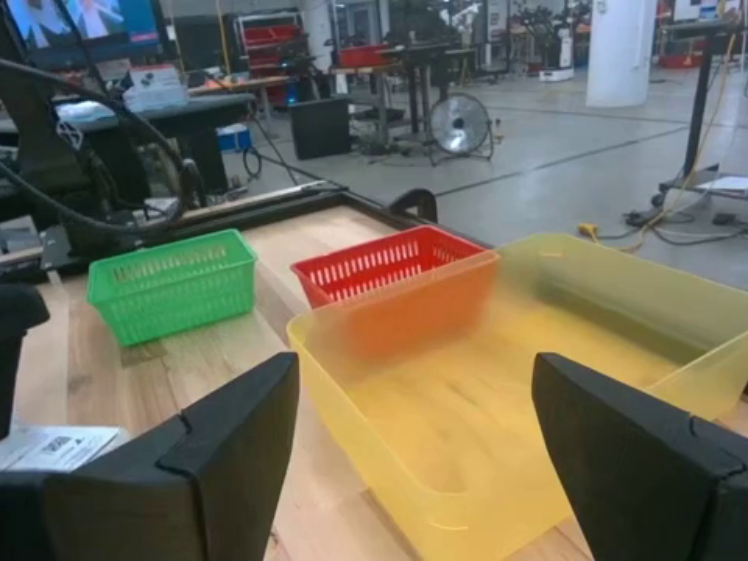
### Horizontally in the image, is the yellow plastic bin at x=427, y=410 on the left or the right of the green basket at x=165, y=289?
right

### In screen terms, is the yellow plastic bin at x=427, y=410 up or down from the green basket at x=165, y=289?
down

